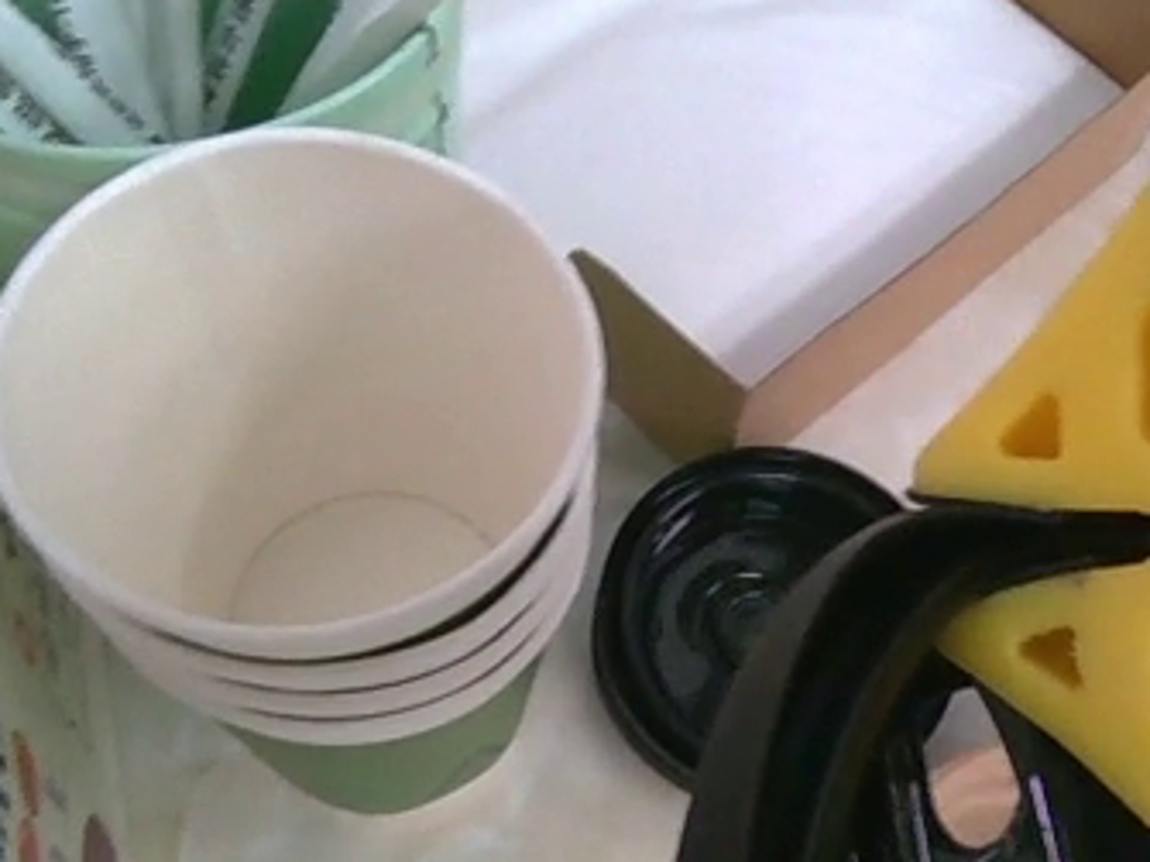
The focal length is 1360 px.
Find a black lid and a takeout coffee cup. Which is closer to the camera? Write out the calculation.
Black lid: pixel (736, 523), depth: about 33.9 cm
Takeout coffee cup: pixel (293, 369), depth: about 25.0 cm
Compare the depths: 25.0 < 33.9
Closer: takeout coffee cup
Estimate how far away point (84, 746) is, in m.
0.288
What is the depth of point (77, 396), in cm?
20.9
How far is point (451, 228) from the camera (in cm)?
22.0
